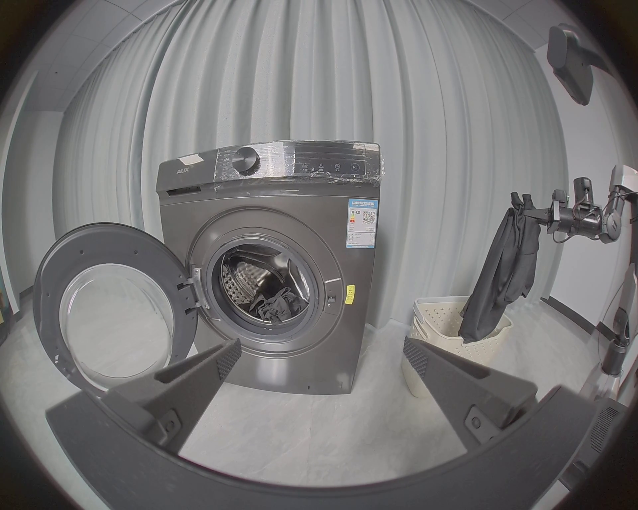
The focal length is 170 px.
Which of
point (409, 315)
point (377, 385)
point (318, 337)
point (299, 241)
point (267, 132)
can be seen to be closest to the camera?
point (299, 241)

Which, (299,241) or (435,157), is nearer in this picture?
(299,241)

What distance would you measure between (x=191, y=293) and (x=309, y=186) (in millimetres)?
421

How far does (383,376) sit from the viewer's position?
64.0cm

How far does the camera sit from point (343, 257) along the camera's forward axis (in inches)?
15.67

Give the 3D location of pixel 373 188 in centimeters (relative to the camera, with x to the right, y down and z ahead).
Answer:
(11.9, -14.5, 35.2)

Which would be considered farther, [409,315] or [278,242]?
[409,315]

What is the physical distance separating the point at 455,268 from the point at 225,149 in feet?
3.755

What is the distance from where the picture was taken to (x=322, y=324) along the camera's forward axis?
45.9 centimetres

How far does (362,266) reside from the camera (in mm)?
403

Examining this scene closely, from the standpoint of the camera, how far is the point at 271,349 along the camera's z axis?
0.493 metres

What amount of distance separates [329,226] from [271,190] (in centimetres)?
15.0

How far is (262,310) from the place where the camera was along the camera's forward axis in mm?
582

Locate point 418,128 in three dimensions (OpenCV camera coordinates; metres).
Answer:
(0.511, -0.649, 0.682)

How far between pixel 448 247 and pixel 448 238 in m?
0.053

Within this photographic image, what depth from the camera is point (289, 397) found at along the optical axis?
549mm

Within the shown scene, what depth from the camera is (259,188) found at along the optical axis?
0.354 meters

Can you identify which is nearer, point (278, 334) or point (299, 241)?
point (299, 241)

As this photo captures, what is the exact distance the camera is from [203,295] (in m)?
0.450

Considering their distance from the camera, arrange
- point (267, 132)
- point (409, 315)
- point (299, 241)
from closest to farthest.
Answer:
point (299, 241)
point (267, 132)
point (409, 315)

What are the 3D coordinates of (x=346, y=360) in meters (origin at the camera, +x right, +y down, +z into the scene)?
(0.089, 0.339, 0.493)

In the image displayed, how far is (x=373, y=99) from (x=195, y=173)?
0.888 m

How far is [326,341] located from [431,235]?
73.0cm
